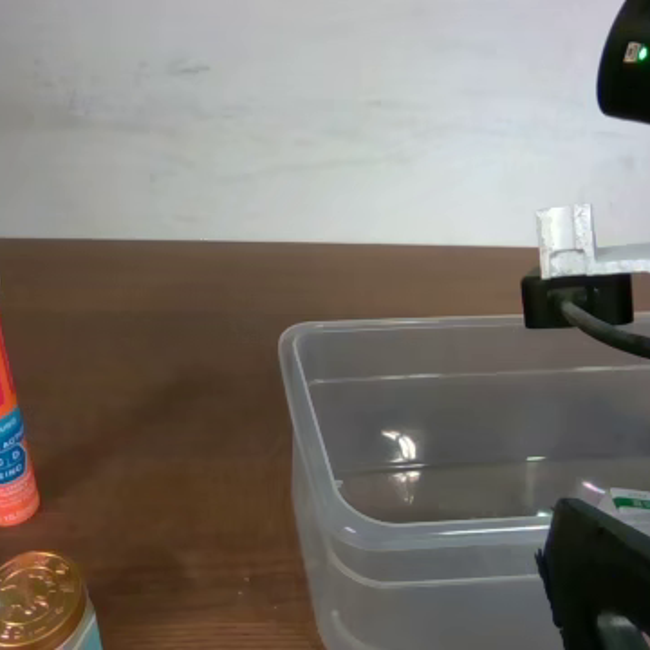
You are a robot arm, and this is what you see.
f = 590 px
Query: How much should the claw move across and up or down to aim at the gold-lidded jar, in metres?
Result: Go 0.082 m to the left and 0.110 m down.
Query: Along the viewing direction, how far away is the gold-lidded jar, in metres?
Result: 0.206 m.
